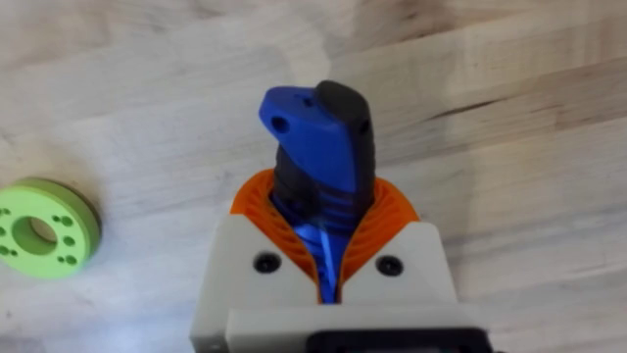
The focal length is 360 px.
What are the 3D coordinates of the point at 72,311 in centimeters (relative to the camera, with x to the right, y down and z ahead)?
(-24.5, 14.0, 35.8)

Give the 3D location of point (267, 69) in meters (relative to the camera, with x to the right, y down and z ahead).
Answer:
(-0.039, -0.080, 0.281)

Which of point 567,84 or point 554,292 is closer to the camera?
point 567,84

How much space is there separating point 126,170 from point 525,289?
383mm

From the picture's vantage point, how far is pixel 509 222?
0.321 metres

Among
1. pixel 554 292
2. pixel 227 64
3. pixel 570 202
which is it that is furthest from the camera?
pixel 554 292

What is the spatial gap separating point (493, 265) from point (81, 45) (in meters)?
0.397

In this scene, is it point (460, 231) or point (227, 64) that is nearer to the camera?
point (227, 64)

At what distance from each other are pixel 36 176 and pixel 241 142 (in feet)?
0.604

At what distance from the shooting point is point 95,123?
296 millimetres

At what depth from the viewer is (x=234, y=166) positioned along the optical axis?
307 millimetres

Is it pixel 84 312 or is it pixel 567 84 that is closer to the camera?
pixel 567 84

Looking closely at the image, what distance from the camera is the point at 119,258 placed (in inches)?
13.28

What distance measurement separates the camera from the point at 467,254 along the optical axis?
33.2cm

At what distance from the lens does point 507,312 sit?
1.154 ft

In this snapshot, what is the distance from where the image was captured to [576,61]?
27.7cm

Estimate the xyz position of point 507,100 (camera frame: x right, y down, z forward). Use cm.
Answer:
(15.2, -5.7, 28.7)

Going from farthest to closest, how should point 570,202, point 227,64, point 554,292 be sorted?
point 554,292
point 570,202
point 227,64

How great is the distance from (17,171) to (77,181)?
52mm

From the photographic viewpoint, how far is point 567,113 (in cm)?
28.9

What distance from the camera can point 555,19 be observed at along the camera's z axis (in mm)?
267

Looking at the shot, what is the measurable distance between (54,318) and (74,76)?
247 millimetres

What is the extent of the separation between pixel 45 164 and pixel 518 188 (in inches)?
16.12
